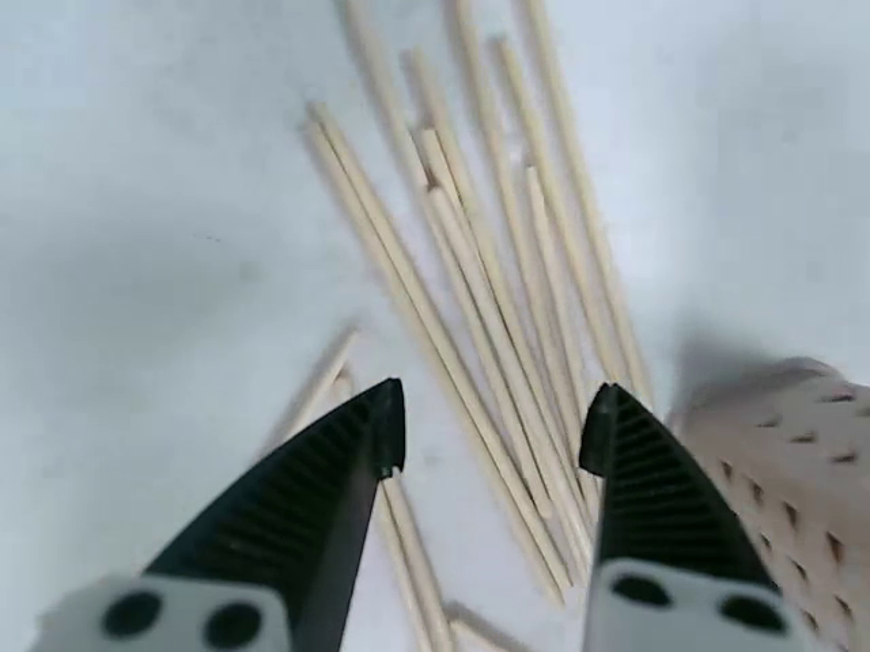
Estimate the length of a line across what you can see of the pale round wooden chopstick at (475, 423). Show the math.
Actual span ≈ 18.6 cm
Edge pixels: (320, 125), (562, 591)
Span in pixels = √((562 − 320)² + (591 − 125)²) = 525 px
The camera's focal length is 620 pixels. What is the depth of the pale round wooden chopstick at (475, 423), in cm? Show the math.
Depth = focal length × actual span ÷ span in pixels = 620 × 18.6 ÷ 525 = 22.0 cm
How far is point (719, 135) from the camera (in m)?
0.212
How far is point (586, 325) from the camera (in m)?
0.216
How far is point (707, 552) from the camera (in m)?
0.082
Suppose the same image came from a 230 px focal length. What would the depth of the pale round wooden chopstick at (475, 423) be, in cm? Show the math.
Depth = focal length × actual span ÷ span in pixels = 230 × 18.6 ÷ 525 = 8.1 cm
